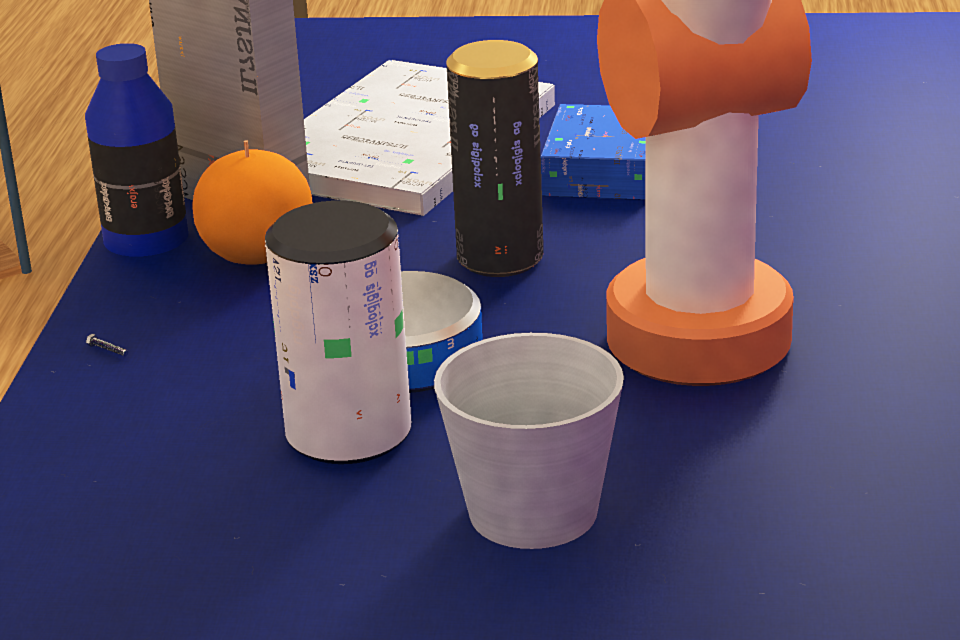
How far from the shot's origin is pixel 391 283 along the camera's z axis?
981 mm

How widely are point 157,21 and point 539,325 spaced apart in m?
0.33

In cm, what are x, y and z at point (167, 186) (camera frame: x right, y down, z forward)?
(-19.3, -8.3, 122.5)

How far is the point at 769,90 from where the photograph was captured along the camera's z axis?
1009 millimetres

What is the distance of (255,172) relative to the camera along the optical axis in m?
1.18

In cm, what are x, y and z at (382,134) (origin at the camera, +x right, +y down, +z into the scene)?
(-6.6, -12.6, 134.9)

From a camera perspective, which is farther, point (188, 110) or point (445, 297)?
point (188, 110)

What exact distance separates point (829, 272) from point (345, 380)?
340 mm

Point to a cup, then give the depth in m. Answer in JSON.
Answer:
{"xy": [530, 463], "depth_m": 0.909}

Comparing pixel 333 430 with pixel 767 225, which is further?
pixel 767 225

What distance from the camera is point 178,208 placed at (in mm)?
1239

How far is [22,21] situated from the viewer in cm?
370.0

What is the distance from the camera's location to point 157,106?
3.954ft

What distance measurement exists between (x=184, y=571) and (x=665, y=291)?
30.5cm

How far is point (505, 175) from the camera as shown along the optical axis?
1155 mm

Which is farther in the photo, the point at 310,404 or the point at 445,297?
the point at 445,297

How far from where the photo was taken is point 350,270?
96.0cm

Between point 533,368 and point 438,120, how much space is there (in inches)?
16.78

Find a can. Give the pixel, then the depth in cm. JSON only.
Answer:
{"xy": [496, 157], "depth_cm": 114.9}
